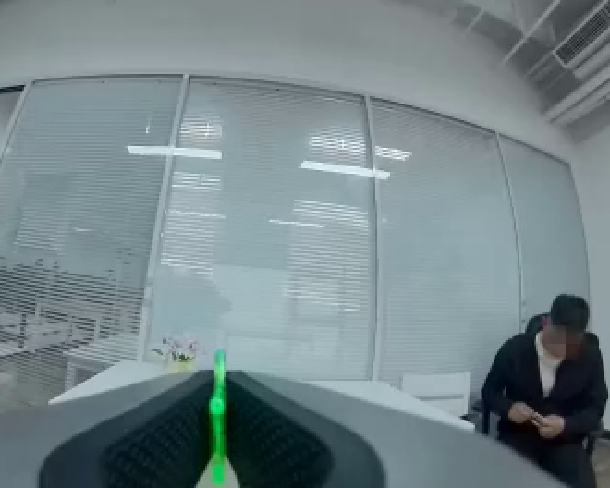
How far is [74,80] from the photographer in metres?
1.141

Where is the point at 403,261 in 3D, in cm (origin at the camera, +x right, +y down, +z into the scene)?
(51.2, 8.9, 148.5)

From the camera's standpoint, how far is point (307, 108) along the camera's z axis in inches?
59.93

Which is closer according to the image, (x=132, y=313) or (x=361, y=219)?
(x=132, y=313)

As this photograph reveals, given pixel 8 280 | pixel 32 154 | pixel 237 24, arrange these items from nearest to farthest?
pixel 8 280, pixel 32 154, pixel 237 24

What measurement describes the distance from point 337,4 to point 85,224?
2326 millimetres

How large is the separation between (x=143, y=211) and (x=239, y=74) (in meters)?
0.956

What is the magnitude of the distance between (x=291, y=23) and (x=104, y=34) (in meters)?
1.280

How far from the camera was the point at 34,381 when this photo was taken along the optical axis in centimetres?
82.7

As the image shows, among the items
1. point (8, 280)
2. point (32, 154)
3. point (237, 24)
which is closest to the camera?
point (8, 280)

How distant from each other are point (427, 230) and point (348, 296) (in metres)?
0.601

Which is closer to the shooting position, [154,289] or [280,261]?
[154,289]

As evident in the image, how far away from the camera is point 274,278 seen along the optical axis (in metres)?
1.279

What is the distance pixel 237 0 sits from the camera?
5.170 ft

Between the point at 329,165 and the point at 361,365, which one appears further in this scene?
the point at 329,165

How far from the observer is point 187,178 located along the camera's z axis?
1.241 meters

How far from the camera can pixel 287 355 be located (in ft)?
4.040

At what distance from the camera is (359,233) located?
144.8 centimetres

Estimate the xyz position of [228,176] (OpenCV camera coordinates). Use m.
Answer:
(-0.364, -0.334, 1.305)

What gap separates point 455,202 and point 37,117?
2528 millimetres

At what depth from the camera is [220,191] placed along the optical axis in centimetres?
127.9

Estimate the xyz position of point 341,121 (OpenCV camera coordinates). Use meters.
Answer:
(0.228, -0.693, 1.566)

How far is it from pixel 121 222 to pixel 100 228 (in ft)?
0.352
